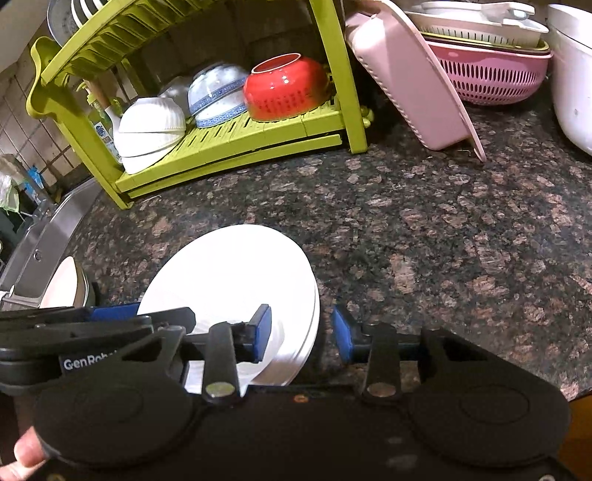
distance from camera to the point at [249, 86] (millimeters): 311
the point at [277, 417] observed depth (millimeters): 48
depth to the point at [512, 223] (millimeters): 201
